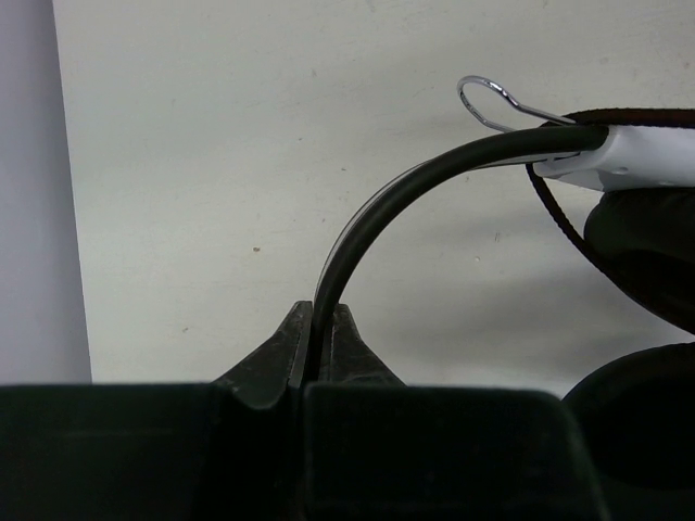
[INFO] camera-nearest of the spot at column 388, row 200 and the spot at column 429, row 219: The spot at column 388, row 200
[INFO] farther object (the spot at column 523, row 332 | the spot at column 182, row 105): The spot at column 182, row 105
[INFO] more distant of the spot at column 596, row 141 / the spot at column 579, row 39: The spot at column 579, row 39
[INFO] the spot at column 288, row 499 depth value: 6.5 centimetres
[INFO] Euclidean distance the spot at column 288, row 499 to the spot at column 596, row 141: 12.2 centimetres
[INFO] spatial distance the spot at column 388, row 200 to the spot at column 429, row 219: 19.5 centimetres
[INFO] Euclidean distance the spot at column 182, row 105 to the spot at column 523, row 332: 35.5 centimetres
